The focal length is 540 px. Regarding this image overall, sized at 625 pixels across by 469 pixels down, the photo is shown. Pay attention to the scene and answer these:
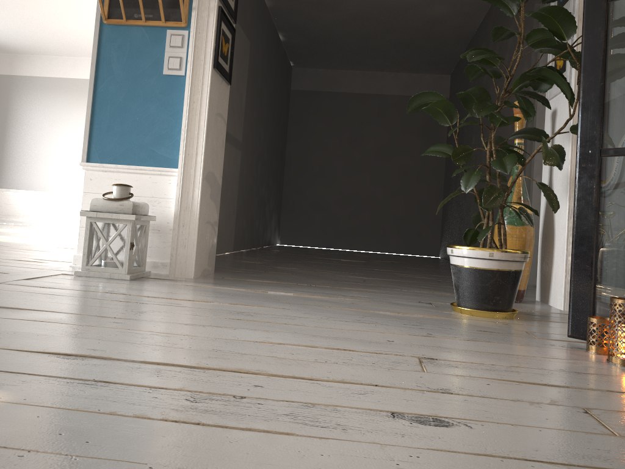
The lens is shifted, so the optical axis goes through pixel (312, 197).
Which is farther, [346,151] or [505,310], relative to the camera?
[346,151]

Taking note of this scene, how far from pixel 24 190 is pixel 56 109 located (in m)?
1.53

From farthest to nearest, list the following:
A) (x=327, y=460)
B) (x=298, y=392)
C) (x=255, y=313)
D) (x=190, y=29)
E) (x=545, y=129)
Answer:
(x=545, y=129) → (x=190, y=29) → (x=255, y=313) → (x=298, y=392) → (x=327, y=460)

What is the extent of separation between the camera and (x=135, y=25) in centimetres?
309

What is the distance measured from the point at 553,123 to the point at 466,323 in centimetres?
156

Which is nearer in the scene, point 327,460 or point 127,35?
point 327,460

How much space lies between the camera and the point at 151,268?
2.98 metres

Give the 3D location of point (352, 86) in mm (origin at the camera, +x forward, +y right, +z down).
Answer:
(9044, 670, -1861)

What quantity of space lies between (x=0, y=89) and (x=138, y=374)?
1019 cm

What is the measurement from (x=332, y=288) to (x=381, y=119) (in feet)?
20.8

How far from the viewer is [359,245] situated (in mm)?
8871

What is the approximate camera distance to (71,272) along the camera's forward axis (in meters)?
2.80

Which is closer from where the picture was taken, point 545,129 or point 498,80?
point 545,129

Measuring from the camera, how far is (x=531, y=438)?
91cm

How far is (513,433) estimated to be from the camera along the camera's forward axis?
0.92 metres

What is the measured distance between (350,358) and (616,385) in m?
0.65

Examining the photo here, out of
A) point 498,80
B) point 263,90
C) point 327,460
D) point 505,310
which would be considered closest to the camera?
point 327,460

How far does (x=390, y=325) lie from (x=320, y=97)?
24.5 feet

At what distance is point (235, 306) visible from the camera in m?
2.10

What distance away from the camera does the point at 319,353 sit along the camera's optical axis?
142 cm

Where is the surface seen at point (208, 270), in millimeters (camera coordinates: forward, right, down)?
(3230, -622, 434)

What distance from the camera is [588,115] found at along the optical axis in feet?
6.26

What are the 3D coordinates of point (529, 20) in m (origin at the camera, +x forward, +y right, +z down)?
(4.59, 1.84, -1.50)
